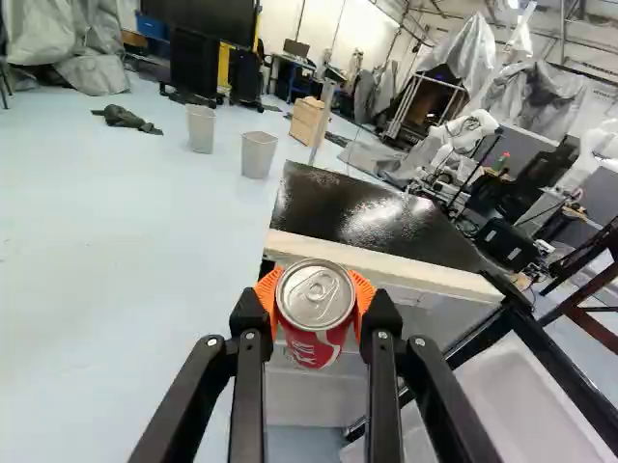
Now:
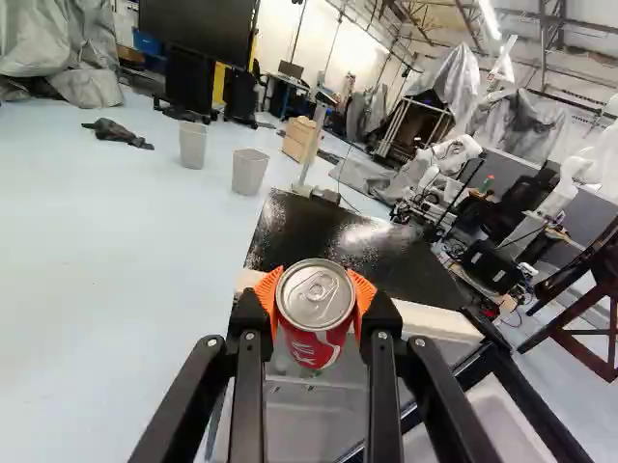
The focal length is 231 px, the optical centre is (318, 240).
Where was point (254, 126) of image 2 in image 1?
[260, 110]
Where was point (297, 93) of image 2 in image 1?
[303, 73]
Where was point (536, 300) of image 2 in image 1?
[550, 279]
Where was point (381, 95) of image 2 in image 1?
[391, 73]
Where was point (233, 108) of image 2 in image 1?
[238, 91]
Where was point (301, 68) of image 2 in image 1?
[307, 47]
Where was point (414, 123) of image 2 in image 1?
[426, 101]
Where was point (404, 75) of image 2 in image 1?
[414, 50]
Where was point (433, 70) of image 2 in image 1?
[446, 44]
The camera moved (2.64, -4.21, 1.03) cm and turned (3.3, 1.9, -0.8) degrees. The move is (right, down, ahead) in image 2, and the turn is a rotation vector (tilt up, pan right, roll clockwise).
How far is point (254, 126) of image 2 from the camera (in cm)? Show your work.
Same point in image 1: (260, 110)
Lens distortion: small
With the camera's turn undone = (260, 110) rotated by (-3.3, -1.9, 0.8) degrees = (255, 125)
Disparity in x = 255 - 254 = 1 px, too small to triangulate
Depth by eye ≈ 471.2 cm
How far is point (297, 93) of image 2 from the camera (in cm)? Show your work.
Same point in image 1: (303, 73)
Lens distortion: small
With the camera's turn undone = (303, 73) rotated by (-3.3, -1.9, 0.8) degrees = (298, 92)
Disparity in x = 298 - 297 = 1 px, too small to triangulate
Depth by eye ≈ 628.7 cm
